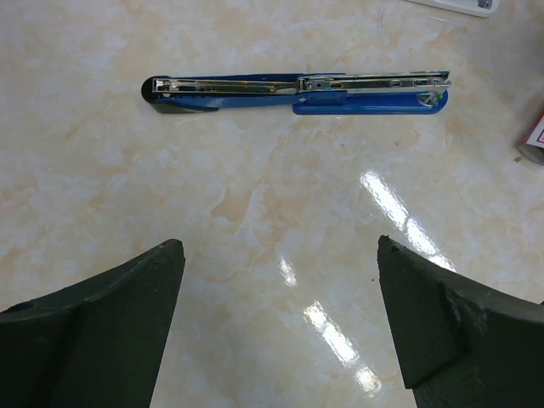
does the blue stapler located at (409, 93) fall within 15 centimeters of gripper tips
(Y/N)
N

